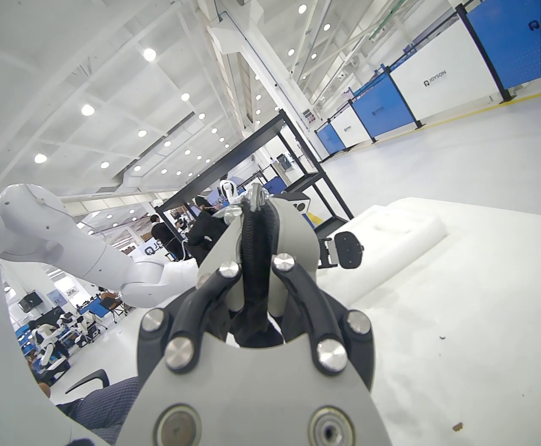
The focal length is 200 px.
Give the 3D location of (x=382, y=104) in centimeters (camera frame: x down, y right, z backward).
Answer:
(-198.0, 220.5, -339.8)

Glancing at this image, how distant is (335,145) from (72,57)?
17.353 ft

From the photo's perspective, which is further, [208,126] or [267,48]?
[208,126]

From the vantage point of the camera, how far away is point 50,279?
4662mm

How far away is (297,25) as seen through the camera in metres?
4.53

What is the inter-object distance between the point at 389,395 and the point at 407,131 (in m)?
4.32

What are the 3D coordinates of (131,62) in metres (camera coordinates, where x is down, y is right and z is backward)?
(-2.802, -2.293, -3.526)

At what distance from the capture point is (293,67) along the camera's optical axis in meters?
5.25

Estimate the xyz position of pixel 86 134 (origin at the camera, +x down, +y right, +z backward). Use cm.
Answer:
(-175.6, -367.4, -421.0)

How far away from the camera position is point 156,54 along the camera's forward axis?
369.6cm

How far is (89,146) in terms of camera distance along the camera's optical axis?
454.2 centimetres

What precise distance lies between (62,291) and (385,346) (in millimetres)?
6945

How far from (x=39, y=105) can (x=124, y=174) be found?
10.003ft

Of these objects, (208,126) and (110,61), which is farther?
(208,126)

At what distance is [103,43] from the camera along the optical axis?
2.90 m

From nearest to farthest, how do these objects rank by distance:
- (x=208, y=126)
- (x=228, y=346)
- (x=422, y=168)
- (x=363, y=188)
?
(x=228, y=346) < (x=422, y=168) < (x=363, y=188) < (x=208, y=126)

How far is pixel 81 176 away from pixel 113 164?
821 mm

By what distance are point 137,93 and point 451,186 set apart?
5.46 metres

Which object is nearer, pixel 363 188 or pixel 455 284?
pixel 455 284

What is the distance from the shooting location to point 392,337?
0.27 metres

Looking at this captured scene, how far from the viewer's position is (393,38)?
13.043 feet

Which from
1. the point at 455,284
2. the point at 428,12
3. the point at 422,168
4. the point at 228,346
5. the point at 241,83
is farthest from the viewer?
the point at 241,83

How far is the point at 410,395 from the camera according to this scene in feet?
0.66
